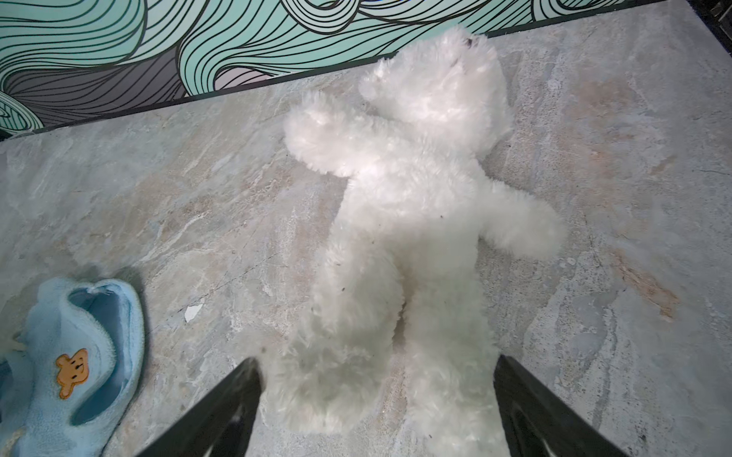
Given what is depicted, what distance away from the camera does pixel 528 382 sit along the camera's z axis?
0.076 meters

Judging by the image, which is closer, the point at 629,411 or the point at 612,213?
the point at 629,411

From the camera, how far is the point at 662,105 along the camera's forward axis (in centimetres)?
25.1

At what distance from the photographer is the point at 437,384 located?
152 millimetres

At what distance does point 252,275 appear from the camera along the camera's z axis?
0.884 ft

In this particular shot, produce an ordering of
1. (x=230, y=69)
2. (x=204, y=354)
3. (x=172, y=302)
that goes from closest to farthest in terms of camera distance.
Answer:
(x=204, y=354) < (x=172, y=302) < (x=230, y=69)

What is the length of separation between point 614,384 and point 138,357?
16.22 inches

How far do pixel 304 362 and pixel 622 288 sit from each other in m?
0.238

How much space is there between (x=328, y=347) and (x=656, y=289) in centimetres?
24.4

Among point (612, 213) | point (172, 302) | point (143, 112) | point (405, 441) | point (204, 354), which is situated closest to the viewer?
point (405, 441)

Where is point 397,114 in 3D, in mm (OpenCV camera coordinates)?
(17, -84, 209)

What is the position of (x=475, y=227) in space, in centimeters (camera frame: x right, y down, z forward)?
(7.2, 0.2, 18.6)

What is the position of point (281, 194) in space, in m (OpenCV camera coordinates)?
(-0.112, -0.034, 0.305)

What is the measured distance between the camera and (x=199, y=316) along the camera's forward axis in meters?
0.264

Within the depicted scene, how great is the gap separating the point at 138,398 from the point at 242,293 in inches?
5.00

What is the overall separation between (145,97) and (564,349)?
0.681m

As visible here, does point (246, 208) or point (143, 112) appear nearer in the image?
point (246, 208)

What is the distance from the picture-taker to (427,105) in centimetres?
19.3

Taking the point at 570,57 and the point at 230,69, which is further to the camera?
the point at 230,69

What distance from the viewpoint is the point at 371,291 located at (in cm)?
16.0

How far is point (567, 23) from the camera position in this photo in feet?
1.042

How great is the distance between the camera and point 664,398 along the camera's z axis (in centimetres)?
17.0

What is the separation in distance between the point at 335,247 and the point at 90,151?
0.521 meters
